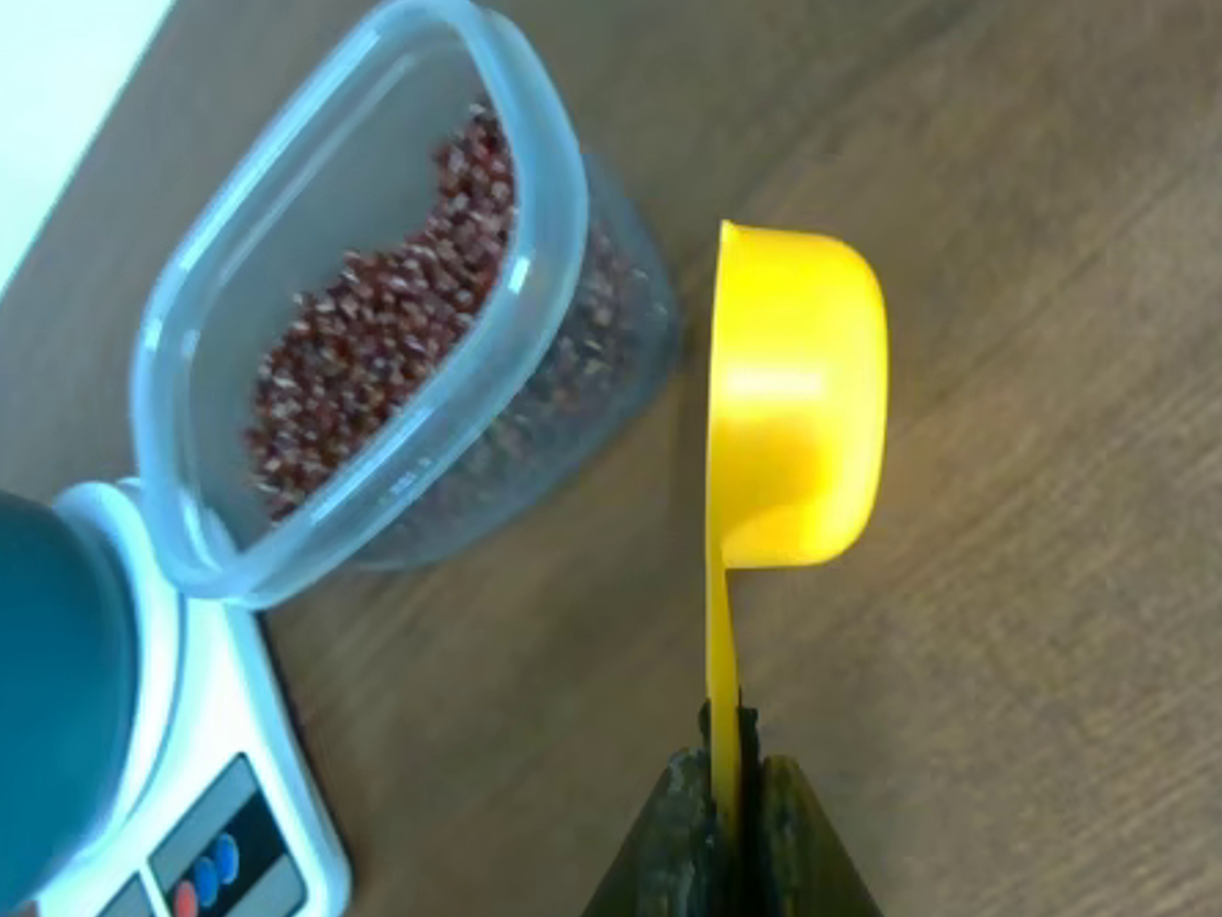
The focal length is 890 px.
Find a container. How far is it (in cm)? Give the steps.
Position in the image: (300, 171)
Endpoints: (249, 154), (488, 529)
Apparent span = sqrt((488 - 249)^2 + (529 - 154)^2) = 445 px
Actual span: about 12.3 cm
Distance from the camera = focal length * actual span / apparent span = 890 * 12.3 / 445 = 24.6 cm
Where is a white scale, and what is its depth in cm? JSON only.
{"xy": [201, 882], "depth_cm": 29.6}
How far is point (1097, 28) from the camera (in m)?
0.203
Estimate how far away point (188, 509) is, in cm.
24.6
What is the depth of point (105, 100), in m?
0.507
